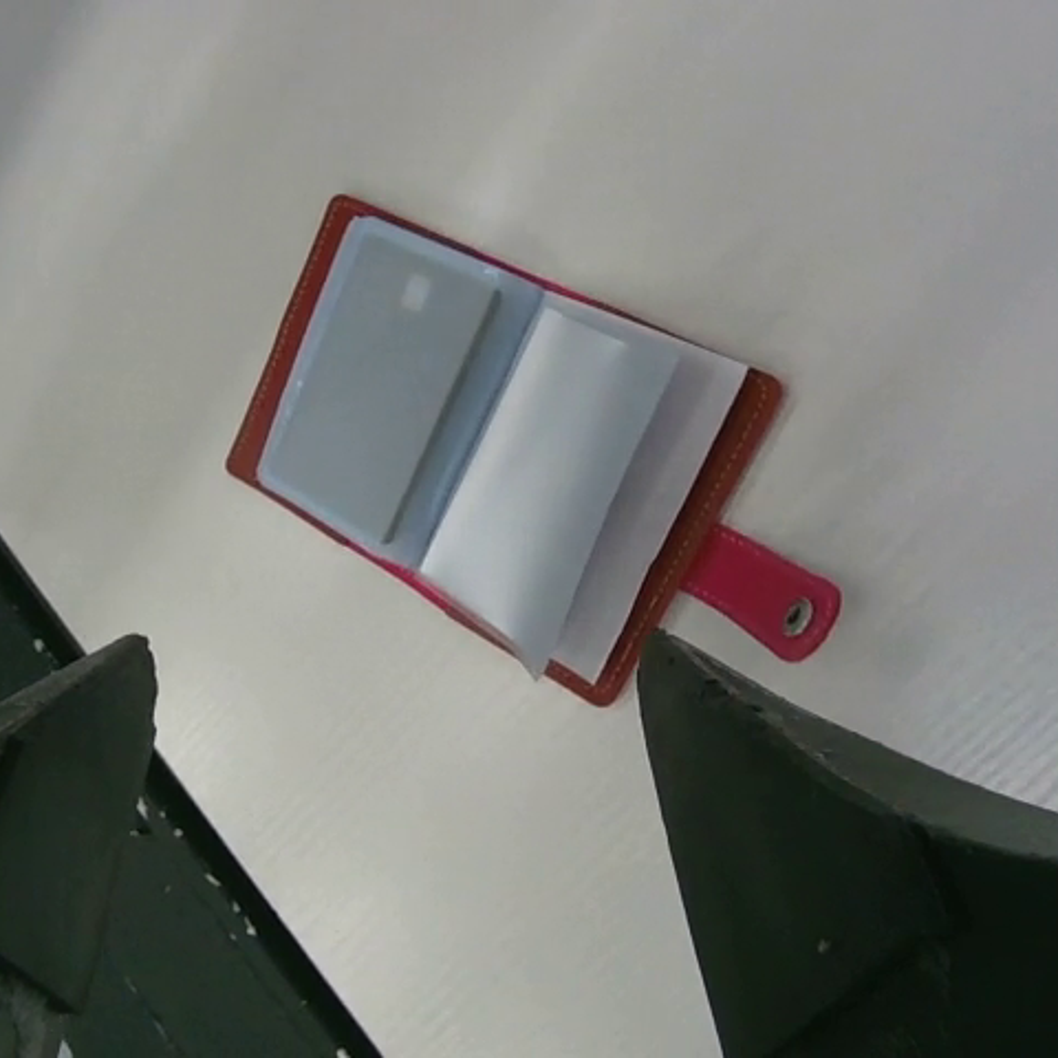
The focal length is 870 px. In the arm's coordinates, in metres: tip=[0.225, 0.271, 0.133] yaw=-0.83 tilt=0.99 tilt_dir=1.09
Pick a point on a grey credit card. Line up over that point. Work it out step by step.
Grey credit card: pixel (408, 318)
Where the gripper would land: (584, 616)
Error right in the picture ≈ -0.055 m
Error up in the picture ≈ 0.092 m
Picture right, in the arm's axes = (cos(yaw), sin(yaw)) = (cos(-0.83), sin(-0.83)) = (0.675, -0.738)
Picture up, in the arm's axes = (-sin(yaw), cos(yaw)) = (0.738, 0.675)
Move = error right × picture right + error up × picture up = -0.055 × (0.675, -0.738) + 0.092 × (0.738, 0.675) = (0.031, 0.103) m
Goal = tip + move = (0.225, 0.271) + (0.031, 0.103) = (0.256, 0.374) m
Length of the move = √(0.031² + 0.103²) = 0.108 m
Lined up before moving (within 0.02 m)? 0.108 ≥ 0.02, so no
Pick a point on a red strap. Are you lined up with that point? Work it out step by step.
Red strap: pixel (770, 596)
Where the gripper would land: (584, 616)
Error right in the picture ≈ 0.051 m
Error up in the picture ≈ 0.007 m
Picture right, in the arm's axes = (cos(yaw), sin(yaw)) = (cos(-0.83), sin(-0.83)) = (0.675, -0.738)
Picture up, in the arm's axes = (-sin(yaw), cos(yaw)) = (0.738, 0.675)
Move = error right × picture right + error up × picture up = 0.051 × (0.675, -0.738) + 0.007 × (0.738, 0.675) = (0.040, -0.033) m
Goal = tip + move = (0.225, 0.271) + (0.040, -0.033) = (0.265, 0.238) m
Length of the move = √(0.040² + (-0.033)²) = 0.052 m
Lined up (within 0.02 m)? 0.052 ≥ 0.02, so no
